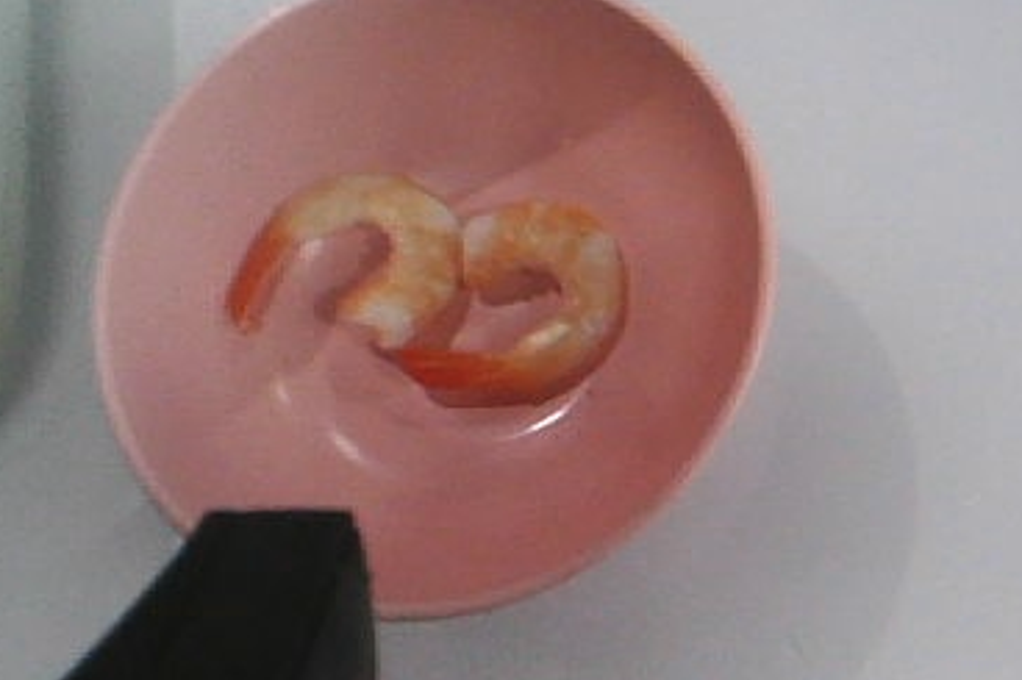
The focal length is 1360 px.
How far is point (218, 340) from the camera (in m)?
0.29
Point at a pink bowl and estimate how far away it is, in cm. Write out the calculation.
Position in the image: (498, 81)
Opposite edges: (143, 150), (730, 407)
Apparent span = sqrt((730 - 143)^2 + (407 - 150)^2) = 641 px
True span ≈ 12.9 cm
Depth = focal length * true span / apparent span = 1360 * 12.9 / 641 = 27.4 cm
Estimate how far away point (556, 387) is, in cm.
30.2
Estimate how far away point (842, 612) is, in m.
0.30
